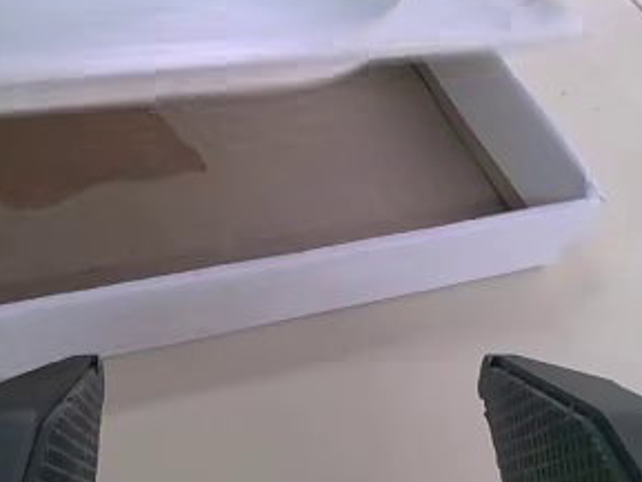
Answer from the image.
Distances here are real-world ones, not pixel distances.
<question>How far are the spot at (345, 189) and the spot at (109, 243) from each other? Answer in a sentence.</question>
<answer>The Euclidean distance from the spot at (345, 189) to the spot at (109, 243) measures 5.4 cm.</answer>
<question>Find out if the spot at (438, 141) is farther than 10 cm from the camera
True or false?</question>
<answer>True</answer>
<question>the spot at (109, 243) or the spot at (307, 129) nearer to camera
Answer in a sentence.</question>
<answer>Measured from the camera, the closer of the spot at (109, 243) and the spot at (307, 129) is the spot at (109, 243).</answer>
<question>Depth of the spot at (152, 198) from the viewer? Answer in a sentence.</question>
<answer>The camera depth at the spot at (152, 198) is 16.8 cm.</answer>
